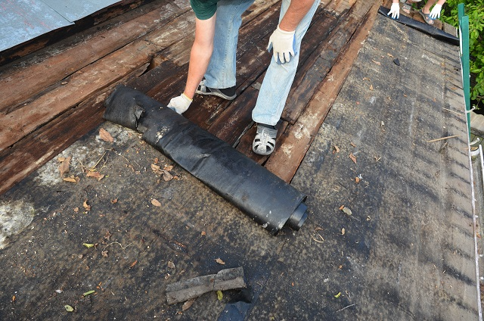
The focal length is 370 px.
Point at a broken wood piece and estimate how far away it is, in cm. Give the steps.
Location: (205, 285)
Endpoints: (166, 294), (243, 275)
Apparent size = sqrt((243 - 166)**2 + (294 - 275)**2) = 79 px
Actual size ~ 29.9 cm
Distance from the camera = focal length * actual size / apparent size = 370 * 29.9 / 79 = 140.0 cm
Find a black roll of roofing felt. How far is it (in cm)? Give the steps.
Location: (209, 160)
Endpoints: (111, 95), (303, 222)
Apparent size = sqrt((303 - 111)**2 + (222 - 95)**2) = 230 px
Actual size ~ 104.9 cm
Distance from the camera = focal length * actual size / apparent size = 370 * 104.9 / 230 = 168.8 cm
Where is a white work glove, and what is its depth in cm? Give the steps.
Location: (282, 45)
Endpoints: (278, 26), (281, 63)
Apparent size = sqrt((281 - 278)**2 + (63 - 26)**2) = 37 px
Actual size ~ 17.5 cm
Distance from the camera = focal length * actual size / apparent size = 370 * 17.5 / 37 = 175.0 cm
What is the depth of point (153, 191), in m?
1.641
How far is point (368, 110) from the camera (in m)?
2.386
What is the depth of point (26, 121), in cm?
178.5
